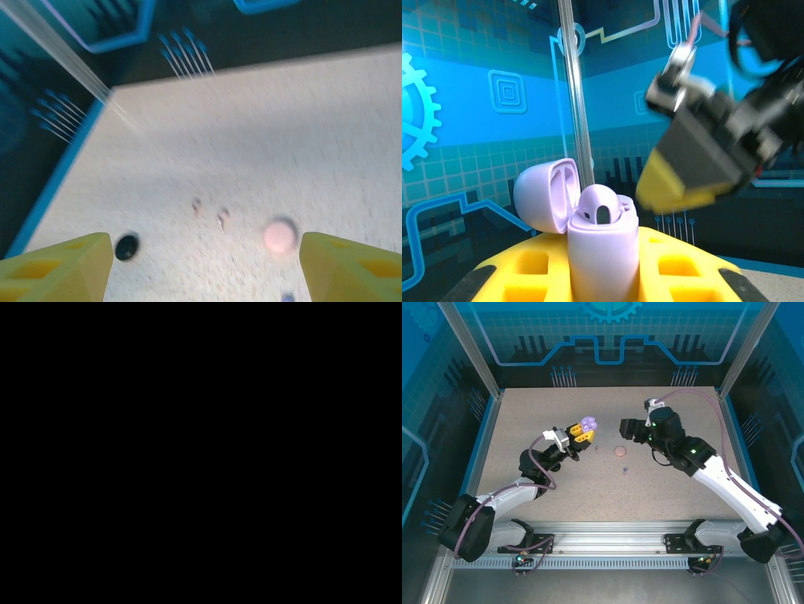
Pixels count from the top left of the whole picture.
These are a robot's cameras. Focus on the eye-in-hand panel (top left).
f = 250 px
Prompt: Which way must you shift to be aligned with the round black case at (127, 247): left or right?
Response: left

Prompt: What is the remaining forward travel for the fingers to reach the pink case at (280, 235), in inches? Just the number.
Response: 8.2

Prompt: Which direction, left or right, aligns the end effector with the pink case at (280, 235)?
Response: right

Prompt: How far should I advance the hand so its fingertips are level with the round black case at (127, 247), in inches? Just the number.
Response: 10.6

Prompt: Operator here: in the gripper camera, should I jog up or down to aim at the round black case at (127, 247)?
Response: down

